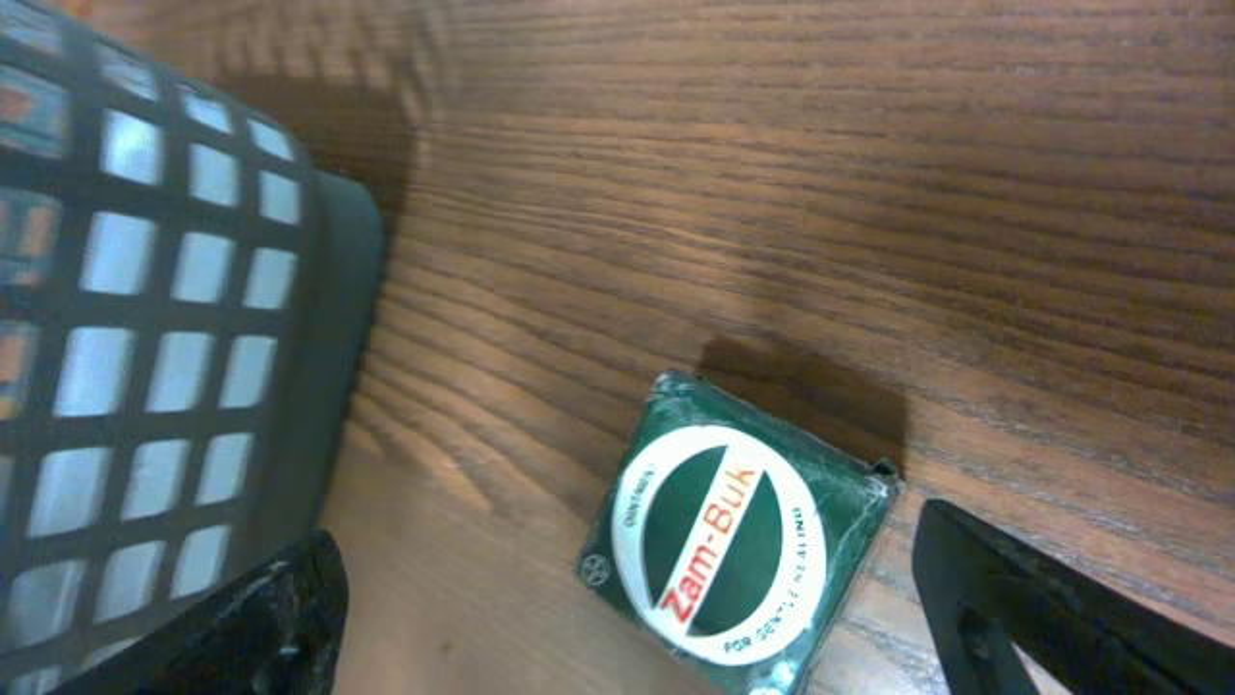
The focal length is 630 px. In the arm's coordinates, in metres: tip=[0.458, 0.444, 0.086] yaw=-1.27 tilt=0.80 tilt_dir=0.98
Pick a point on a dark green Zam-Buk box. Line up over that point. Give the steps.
Dark green Zam-Buk box: at (743, 510)
Where the gripper would land: (753, 532)
Offset right in the image ≈ -0.003 m
Offset up in the image ≈ 0.005 m
Image right, in the arm's axes = (cos(yaw), sin(yaw)) = (cos(-1.27), sin(-1.27)) = (0.296, -0.955)
Image up, in the arm's axes = (-sin(yaw), cos(yaw)) = (0.955, 0.296)
Move = offset right * image right + offset up * image up = -0.003 * (0.296, -0.955) + 0.005 * (0.955, 0.296) = (0.004, 0.004) m
Target = tip + move = (0.458, 0.444) + (0.004, 0.004) = (0.462, 0.448) m
Length of the move = sqrt(0.004^2 + 0.004^2) = 0.006 m
Lined up to begin with (within 0.02 m)? 0.006 < 0.02, so yes
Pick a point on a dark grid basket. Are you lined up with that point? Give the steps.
Dark grid basket: at (190, 250)
Where the gripper would land: (753, 532)
Offset right in the image ≈ -0.150 m
Offset up in the image ≈ 0.077 m
Image right, in the arm's axes = (cos(yaw), sin(yaw)) = (cos(-1.27), sin(-1.27)) = (0.296, -0.955)
Image up, in the arm's axes = (-sin(yaw), cos(yaw)) = (0.955, 0.296)
Move = offset right * image right + offset up * image up = -0.150 * (0.296, -0.955) + 0.077 * (0.955, 0.296) = (0.029, 0.166) m
Target = tip + move = (0.458, 0.444) + (0.029, 0.166) = (0.487, 0.610) m
Length of the move = sqrt(0.029^2 + 0.166^2) = 0.169 m
Lined up (within 0.02 m)? 0.169 >= 0.02, so no
